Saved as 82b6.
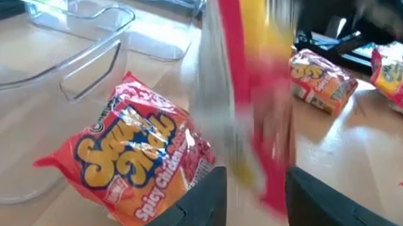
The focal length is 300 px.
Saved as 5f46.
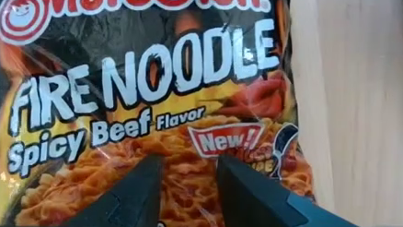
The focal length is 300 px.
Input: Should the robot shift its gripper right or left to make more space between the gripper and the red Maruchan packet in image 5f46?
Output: Right.
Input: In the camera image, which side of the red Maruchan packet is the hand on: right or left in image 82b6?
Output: Right.
